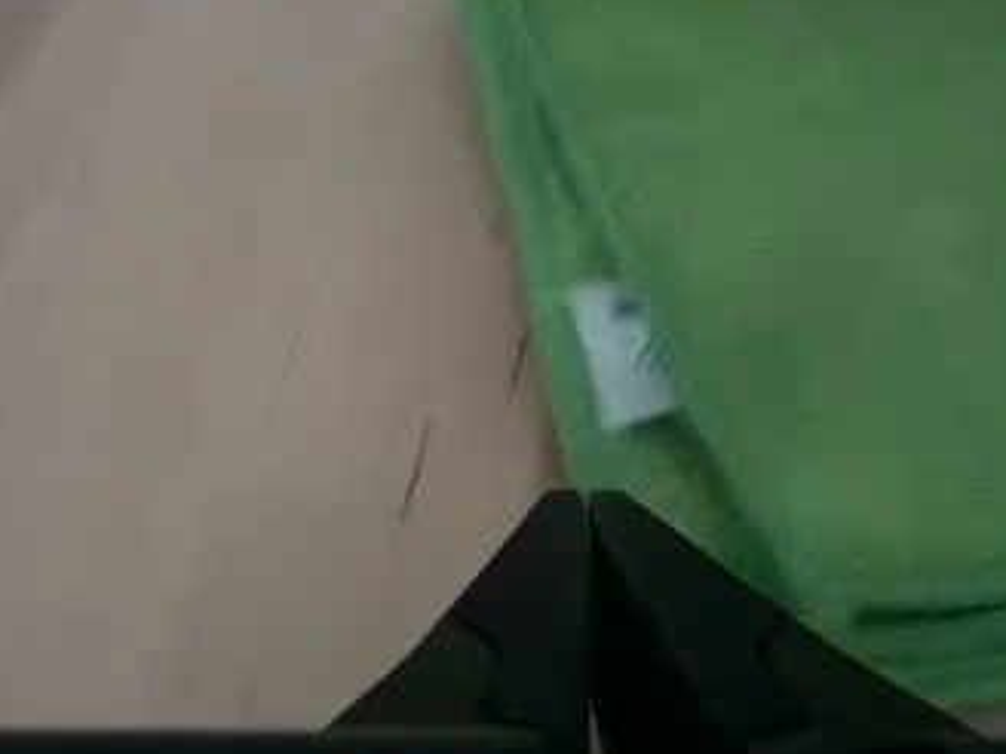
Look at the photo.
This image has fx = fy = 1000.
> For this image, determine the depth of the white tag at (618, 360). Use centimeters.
The depth is 13.4 cm.
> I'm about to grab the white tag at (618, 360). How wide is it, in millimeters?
Somewhere near 10 mm.
